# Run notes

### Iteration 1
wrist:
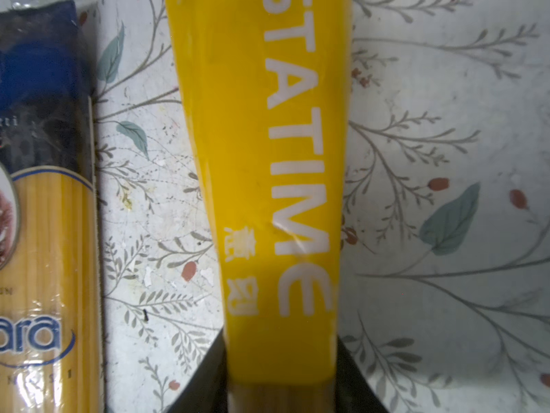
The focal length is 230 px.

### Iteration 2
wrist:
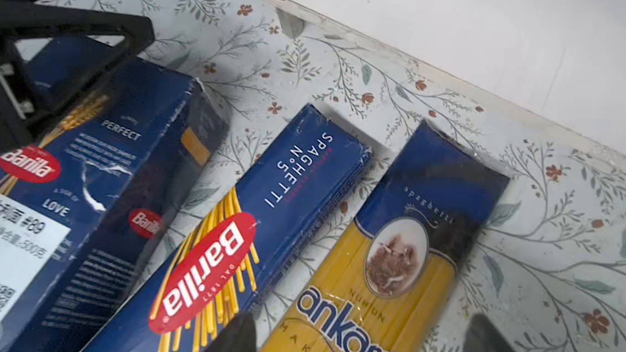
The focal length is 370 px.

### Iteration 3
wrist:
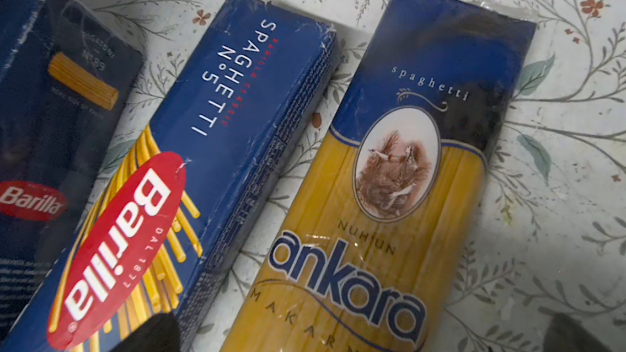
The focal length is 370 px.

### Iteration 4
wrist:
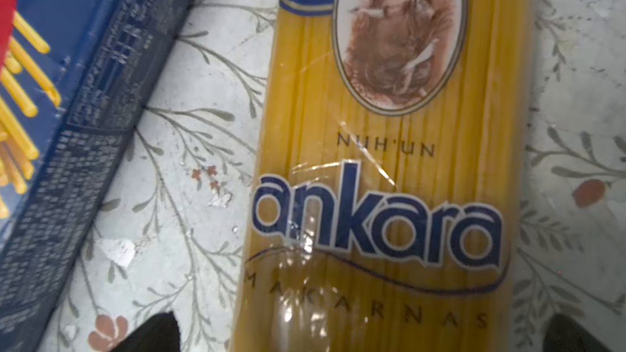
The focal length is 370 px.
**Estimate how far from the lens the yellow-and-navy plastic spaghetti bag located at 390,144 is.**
about 10.5 cm

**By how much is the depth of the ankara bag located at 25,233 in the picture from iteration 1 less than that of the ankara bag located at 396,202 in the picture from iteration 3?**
5.7 cm

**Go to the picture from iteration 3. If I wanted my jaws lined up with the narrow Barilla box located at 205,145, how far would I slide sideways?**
left 7.2 cm

